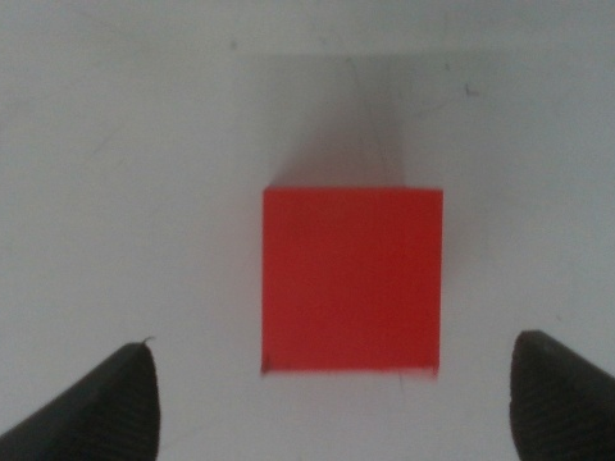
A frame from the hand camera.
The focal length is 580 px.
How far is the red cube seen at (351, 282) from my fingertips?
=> 3.6 centimeters
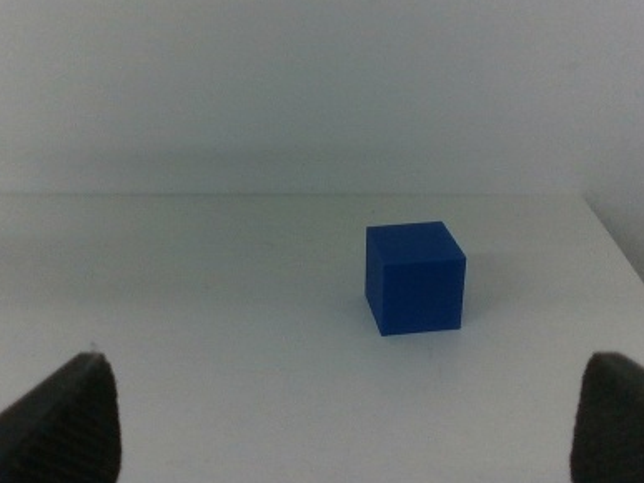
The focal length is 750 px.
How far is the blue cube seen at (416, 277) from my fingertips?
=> 32.7 centimeters
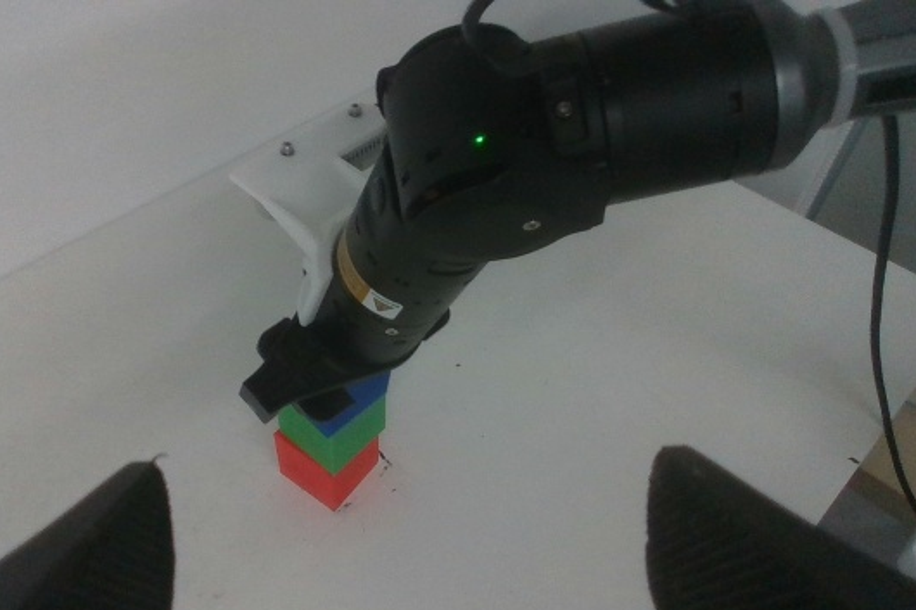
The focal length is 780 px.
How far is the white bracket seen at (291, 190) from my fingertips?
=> 25.3 centimeters
